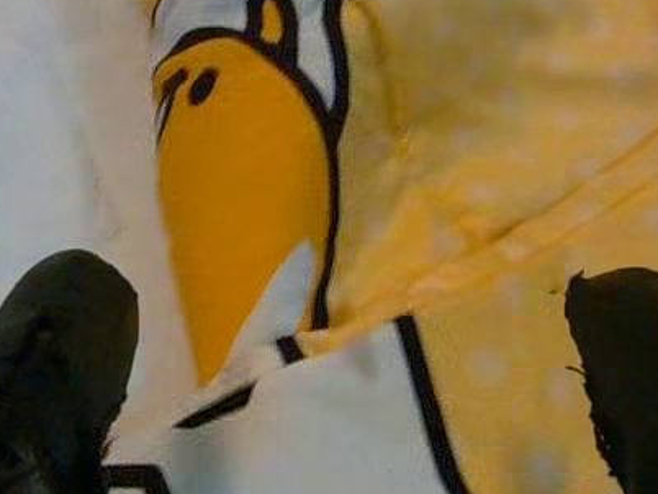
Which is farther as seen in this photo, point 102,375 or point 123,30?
point 123,30

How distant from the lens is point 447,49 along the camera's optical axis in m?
0.23

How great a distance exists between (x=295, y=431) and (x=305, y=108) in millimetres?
90

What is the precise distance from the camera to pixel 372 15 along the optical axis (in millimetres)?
205

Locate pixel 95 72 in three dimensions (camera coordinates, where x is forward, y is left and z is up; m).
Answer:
(0.260, 0.093, 0.069)

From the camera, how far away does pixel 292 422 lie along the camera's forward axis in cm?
16.1

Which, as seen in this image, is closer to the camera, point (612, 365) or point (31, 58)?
point (612, 365)

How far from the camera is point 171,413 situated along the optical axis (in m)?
0.17

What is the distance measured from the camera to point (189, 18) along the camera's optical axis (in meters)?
0.21

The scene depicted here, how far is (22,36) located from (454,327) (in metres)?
0.21

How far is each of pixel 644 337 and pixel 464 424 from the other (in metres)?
0.09

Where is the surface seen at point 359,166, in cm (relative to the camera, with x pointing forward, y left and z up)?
(20.6, -0.9, 2.5)

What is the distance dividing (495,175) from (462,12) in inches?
2.33

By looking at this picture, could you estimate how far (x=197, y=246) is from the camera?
19.3 cm

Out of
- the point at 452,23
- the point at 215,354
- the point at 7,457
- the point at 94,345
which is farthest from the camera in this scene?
the point at 452,23

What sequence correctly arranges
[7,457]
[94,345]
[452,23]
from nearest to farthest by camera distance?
1. [7,457]
2. [94,345]
3. [452,23]

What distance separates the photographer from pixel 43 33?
0.26m

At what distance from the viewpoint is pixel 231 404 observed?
0.537 feet

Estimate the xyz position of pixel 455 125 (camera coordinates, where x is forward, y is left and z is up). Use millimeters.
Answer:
(241, -46, 44)

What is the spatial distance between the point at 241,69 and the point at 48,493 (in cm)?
15.1

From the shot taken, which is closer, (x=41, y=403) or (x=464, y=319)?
(x=41, y=403)

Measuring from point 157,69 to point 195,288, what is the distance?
7.9 centimetres

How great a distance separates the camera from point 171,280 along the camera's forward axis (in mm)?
220
